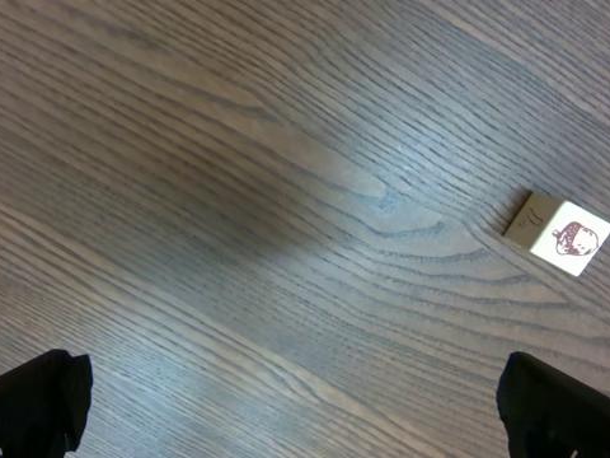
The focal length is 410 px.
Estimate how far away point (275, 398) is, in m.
0.265
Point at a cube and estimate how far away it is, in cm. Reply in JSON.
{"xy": [554, 229], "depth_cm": 20.6}
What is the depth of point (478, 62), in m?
0.216
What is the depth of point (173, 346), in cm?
25.7
